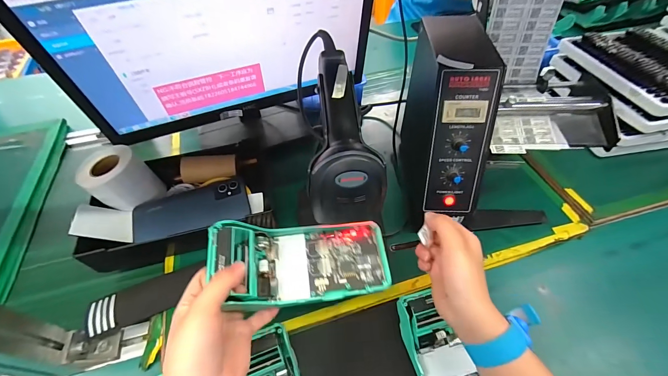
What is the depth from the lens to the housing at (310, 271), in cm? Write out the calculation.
Edge pixels: (205, 267), (389, 267)
True size parallel to the image plane ≈ 18.5 cm
Size in pixels = 389 - 205 = 184 px
Focal length ≈ 300 px
Distance = focal length * true size / size in pixels = 300 * 18.5 / 184 = 30.2 cm
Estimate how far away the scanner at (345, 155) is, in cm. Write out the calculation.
Edge pixels: (339, 50), (327, 224)
True size parallel to the image plane ≈ 16.4 cm
Size in pixels = sqrt((339 - 327)^2 + (224 - 50)^2) = 174 px
Distance = focal length * true size / size in pixels = 300 * 16.4 / 174 = 28.3 cm
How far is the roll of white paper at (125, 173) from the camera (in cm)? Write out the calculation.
Edge pixels: (92, 152), (141, 203)
True size parallel to the image plane ≈ 10.5 cm
Size in pixels = sqrt((141 - 92)^2 + (203 - 152)^2) = 71 px
Distance = focal length * true size / size in pixels = 300 * 10.5 / 71 = 44.4 cm
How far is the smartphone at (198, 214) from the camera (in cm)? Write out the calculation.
Edge pixels: (132, 226), (247, 196)
True size parallel to the image plane ≈ 17.7 cm
Size in pixels = sqrt((247 - 132)^2 + (226 - 196)^2) = 119 px
Distance = focal length * true size / size in pixels = 300 * 17.7 / 119 = 44.6 cm
